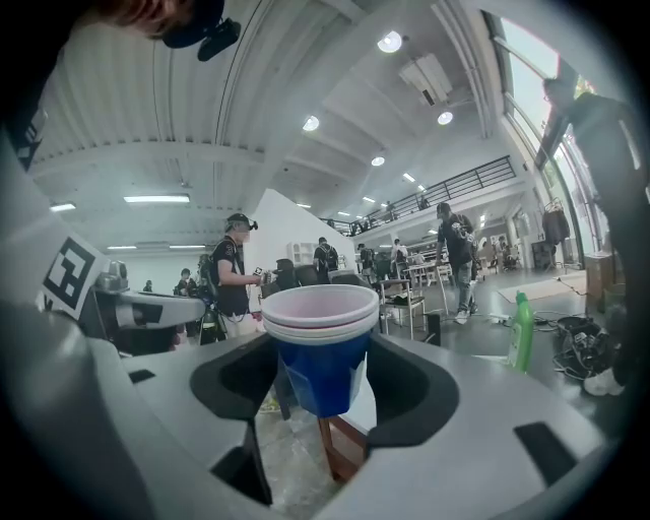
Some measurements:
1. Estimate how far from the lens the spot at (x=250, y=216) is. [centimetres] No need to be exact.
314 centimetres
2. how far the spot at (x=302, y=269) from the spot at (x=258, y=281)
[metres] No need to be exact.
0.78 metres
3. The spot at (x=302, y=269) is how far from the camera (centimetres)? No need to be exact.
186 centimetres
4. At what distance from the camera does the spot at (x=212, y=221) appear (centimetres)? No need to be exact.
357 centimetres
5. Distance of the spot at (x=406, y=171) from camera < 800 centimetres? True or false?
True
